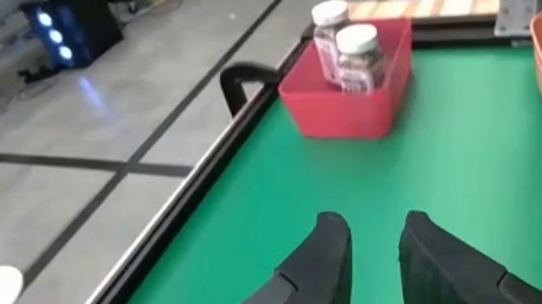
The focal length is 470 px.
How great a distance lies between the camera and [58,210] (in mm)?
2250

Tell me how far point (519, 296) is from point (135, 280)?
45.1 centimetres

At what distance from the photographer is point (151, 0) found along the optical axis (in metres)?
4.525

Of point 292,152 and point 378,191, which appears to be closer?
point 378,191

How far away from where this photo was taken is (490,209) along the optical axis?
1.334 ft

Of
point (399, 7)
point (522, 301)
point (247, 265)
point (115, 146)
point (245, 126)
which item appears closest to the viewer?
point (522, 301)

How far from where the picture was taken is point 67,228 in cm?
212.4

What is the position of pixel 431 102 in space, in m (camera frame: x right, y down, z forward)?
(0.199, -0.062, 0.564)

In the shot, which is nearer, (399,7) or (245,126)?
(245,126)

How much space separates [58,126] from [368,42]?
2.816m

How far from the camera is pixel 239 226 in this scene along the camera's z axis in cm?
49.4

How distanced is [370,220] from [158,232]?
0.717ft

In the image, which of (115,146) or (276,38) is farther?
(276,38)

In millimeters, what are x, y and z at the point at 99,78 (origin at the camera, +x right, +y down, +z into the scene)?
(-1172, -506, 3409)

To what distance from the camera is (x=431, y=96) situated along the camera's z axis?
0.572m

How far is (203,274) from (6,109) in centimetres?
347.7

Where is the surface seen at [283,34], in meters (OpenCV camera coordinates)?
(0.089, -0.782, 3.130)

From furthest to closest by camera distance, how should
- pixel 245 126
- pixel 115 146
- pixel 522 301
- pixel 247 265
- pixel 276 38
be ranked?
pixel 276 38, pixel 115 146, pixel 245 126, pixel 247 265, pixel 522 301

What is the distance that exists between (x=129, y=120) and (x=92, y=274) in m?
1.139

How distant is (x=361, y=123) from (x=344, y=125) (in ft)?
0.070

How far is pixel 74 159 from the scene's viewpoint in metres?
2.578

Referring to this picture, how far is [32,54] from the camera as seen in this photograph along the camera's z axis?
148.49 inches

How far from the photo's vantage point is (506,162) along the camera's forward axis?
1.461ft
